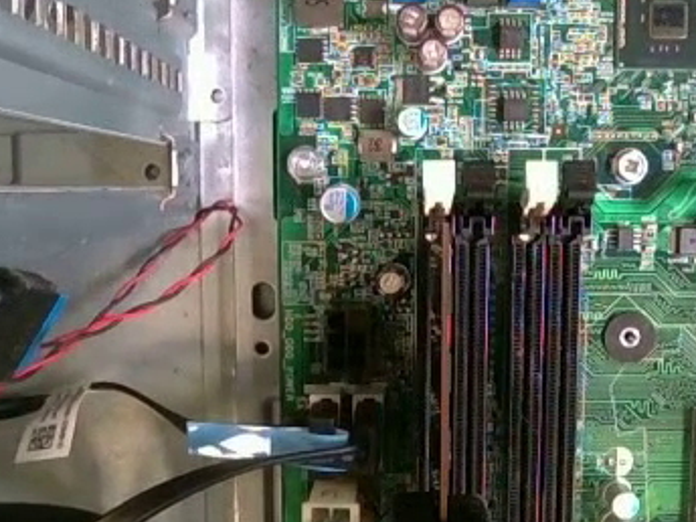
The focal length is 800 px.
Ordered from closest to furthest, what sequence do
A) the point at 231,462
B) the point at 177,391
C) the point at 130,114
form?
the point at 130,114
the point at 231,462
the point at 177,391

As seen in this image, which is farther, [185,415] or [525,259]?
[185,415]

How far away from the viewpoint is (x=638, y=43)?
174 millimetres

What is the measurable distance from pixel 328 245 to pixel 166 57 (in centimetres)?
5.3

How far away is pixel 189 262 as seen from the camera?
19.4cm

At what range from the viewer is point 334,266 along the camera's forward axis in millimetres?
181

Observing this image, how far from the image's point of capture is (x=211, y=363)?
0.642 feet

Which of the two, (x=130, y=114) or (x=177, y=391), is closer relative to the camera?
(x=130, y=114)

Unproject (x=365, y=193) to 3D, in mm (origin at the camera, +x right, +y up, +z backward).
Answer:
(4, 15, -180)

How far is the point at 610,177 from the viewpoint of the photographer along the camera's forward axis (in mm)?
178

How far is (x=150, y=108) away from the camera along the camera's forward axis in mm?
151

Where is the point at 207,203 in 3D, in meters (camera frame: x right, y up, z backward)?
(-0.033, 0.014, -0.192)

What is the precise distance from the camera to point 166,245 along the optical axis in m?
0.193

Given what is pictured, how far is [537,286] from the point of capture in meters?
0.174

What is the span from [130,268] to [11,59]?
105mm

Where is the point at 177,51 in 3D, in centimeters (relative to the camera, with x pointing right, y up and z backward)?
(-3.6, 4.5, -17.3)

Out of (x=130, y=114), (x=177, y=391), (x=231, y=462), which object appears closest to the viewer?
(x=130, y=114)

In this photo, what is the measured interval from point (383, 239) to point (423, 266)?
0.044 feet

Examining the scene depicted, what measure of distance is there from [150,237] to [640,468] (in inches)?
5.03

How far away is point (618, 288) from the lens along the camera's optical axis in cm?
18.0

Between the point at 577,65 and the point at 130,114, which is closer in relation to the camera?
the point at 130,114

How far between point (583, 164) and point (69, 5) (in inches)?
3.95

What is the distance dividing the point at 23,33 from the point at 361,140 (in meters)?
0.092
